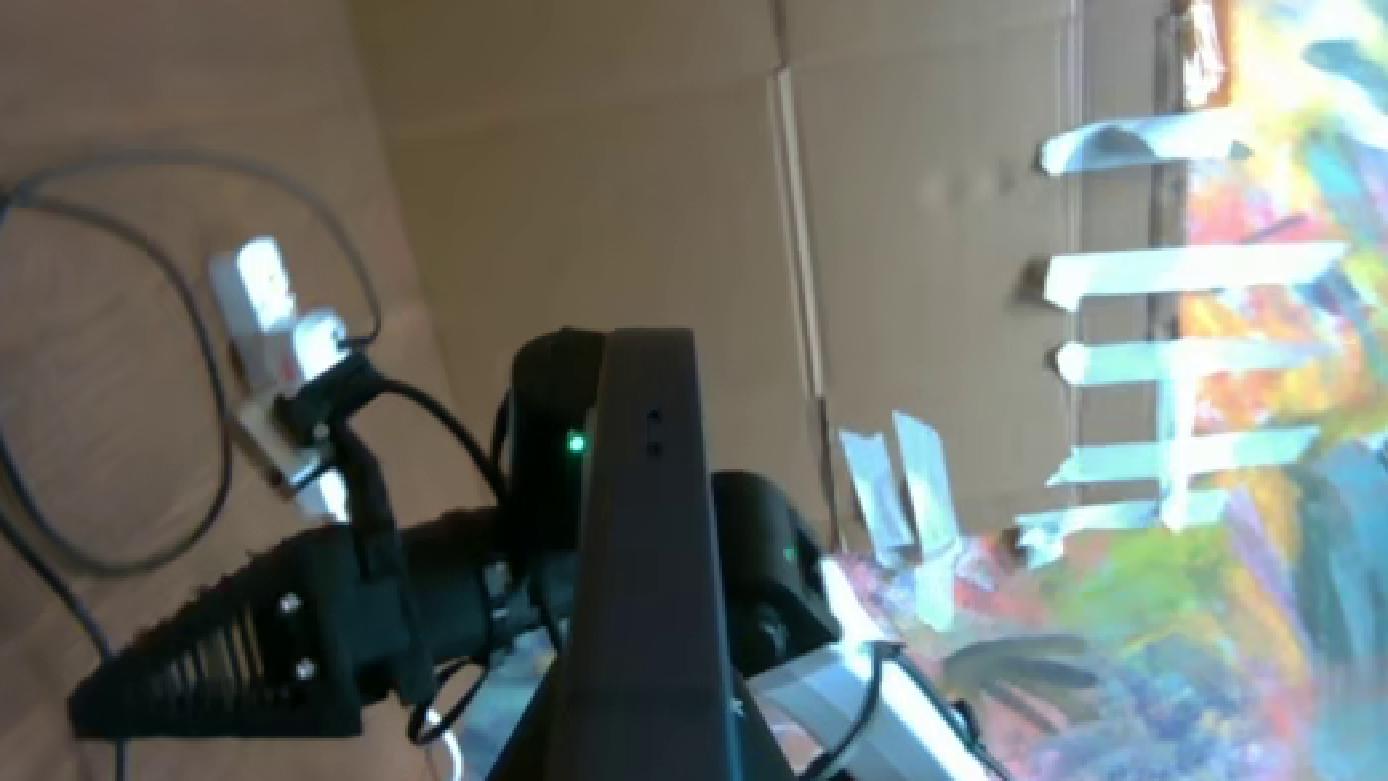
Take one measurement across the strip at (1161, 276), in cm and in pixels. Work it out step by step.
Physical span ≈ 32.2 cm
Edges: (1044, 284), (1334, 265)
Apparent span = √((1334 - 1044)² + (284 - 265)²) = 291 px
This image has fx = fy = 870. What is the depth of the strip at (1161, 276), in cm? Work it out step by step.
Distance from the camera = focal length × physical span / apparent span = 870 × 32.2 / 291 = 96.3 cm
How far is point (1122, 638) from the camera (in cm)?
114.7
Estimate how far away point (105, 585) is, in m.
0.447
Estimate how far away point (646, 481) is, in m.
0.097
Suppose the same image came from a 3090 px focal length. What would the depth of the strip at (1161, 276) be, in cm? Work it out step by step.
Distance from the camera = focal length × physical span / apparent span = 3090 × 32.2 / 291 = 341.9 cm
